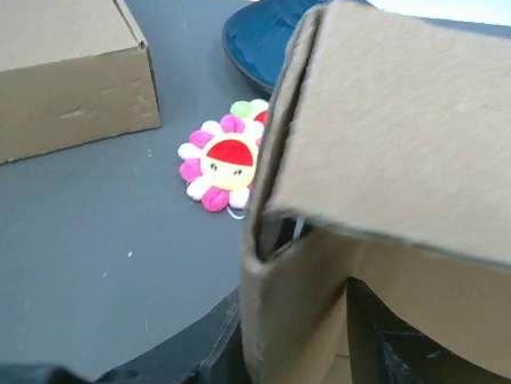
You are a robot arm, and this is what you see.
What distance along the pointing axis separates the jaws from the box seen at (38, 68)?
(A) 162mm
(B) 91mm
(A) 162mm
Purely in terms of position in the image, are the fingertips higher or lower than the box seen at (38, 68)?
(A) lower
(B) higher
(A) lower
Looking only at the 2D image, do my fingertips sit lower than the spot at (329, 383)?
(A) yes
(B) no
(B) no
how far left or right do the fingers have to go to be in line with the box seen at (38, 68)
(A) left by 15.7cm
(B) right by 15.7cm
(A) left by 15.7cm
